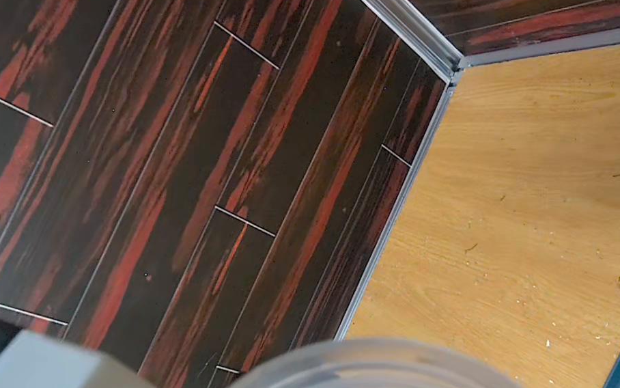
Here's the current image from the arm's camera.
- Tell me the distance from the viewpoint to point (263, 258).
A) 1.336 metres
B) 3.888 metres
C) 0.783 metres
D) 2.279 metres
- C
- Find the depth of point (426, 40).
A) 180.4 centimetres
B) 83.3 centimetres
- B
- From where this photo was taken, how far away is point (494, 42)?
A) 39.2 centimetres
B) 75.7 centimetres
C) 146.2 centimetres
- B
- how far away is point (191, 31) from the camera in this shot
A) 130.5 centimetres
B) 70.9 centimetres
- B
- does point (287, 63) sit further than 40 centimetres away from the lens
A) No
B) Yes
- B
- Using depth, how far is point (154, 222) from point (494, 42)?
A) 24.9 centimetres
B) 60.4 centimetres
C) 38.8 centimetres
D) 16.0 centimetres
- B
